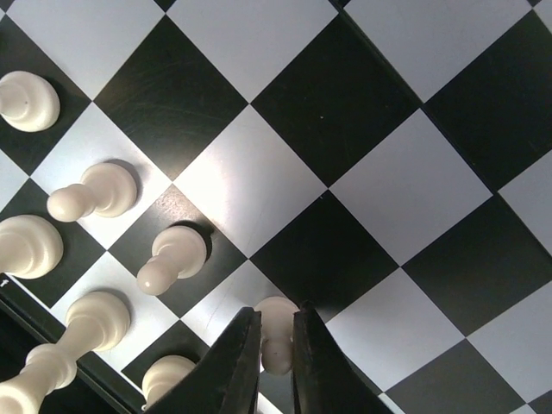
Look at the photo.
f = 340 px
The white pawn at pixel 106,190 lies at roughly 9.0cm from the camera.
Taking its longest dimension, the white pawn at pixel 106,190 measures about 2.3cm.
